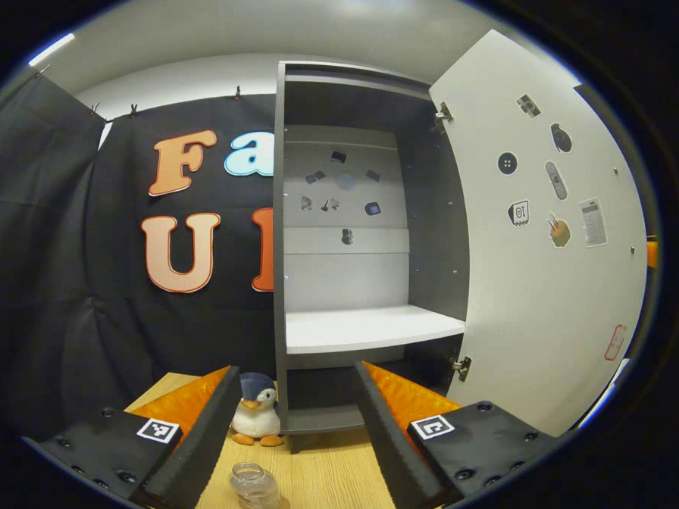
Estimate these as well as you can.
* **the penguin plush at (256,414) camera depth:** 0.363 m
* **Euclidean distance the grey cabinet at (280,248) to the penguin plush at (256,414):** 0.385 m
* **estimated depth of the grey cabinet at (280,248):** 0.311 m
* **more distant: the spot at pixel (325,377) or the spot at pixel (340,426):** the spot at pixel (325,377)
